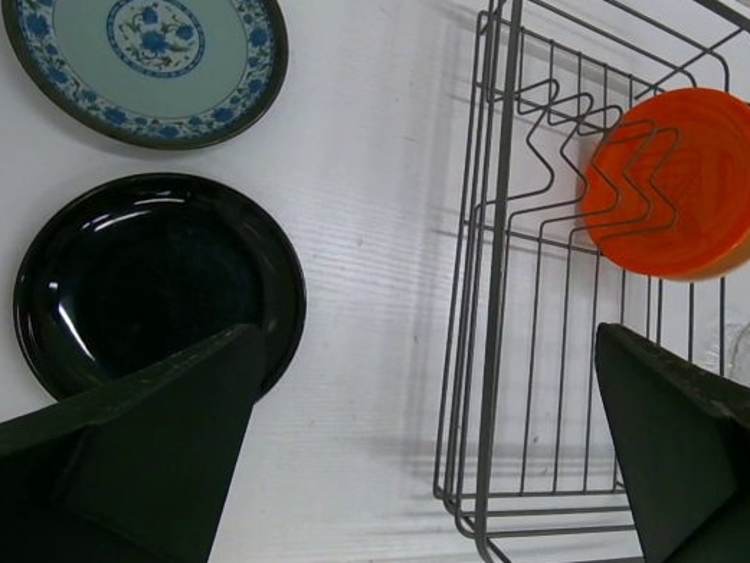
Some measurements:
### Does the black plate @ x=157, y=281 appear somewhere other than right of the photo's centre?
yes

### To bring the teal plate @ x=144, y=32 to the middle of the view, should the image content be dragged left or right?
right

